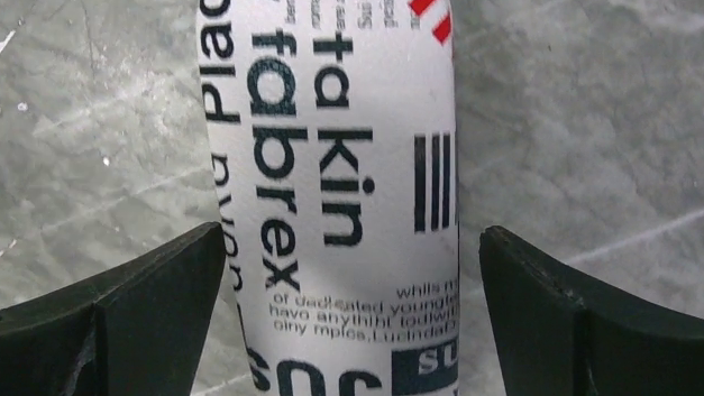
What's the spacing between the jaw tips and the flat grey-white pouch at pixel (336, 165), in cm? 4.3 centimeters
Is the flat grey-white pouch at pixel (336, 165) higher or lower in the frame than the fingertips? higher
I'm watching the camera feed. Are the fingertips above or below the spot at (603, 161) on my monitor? below
